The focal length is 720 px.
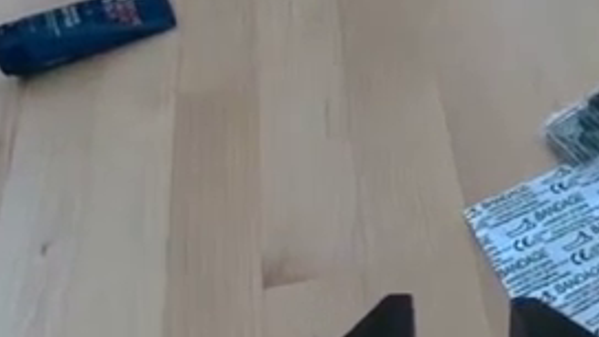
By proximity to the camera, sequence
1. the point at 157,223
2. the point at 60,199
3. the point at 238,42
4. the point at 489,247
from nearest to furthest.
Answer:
the point at 489,247, the point at 157,223, the point at 60,199, the point at 238,42

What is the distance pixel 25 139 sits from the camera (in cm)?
42.1

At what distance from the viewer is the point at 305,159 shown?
0.355 m

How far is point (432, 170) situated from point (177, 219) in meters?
0.126

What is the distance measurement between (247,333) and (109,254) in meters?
0.088

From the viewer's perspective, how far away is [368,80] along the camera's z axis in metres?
0.374

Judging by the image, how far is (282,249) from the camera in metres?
0.329

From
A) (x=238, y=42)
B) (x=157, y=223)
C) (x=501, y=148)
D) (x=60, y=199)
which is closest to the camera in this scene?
(x=501, y=148)

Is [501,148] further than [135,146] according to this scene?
No

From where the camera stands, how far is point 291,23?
41.6 centimetres

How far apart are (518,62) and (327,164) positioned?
109 mm

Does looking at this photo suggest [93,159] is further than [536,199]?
Yes

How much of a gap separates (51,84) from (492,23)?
25.6 centimetres

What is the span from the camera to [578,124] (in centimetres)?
32.0

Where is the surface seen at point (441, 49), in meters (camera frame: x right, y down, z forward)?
(0.075, -0.062, 0.372)

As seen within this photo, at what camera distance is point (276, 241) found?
0.332 m

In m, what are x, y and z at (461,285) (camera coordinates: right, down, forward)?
(0.068, 0.049, 0.292)

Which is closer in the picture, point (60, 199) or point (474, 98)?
point (474, 98)

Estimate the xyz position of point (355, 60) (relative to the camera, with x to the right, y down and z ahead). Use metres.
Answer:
(0.031, -0.057, 0.385)

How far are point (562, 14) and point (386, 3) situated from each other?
0.321 ft

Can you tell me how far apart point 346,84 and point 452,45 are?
5.9 centimetres

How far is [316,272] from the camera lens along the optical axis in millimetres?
317

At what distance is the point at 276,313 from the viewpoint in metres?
0.311
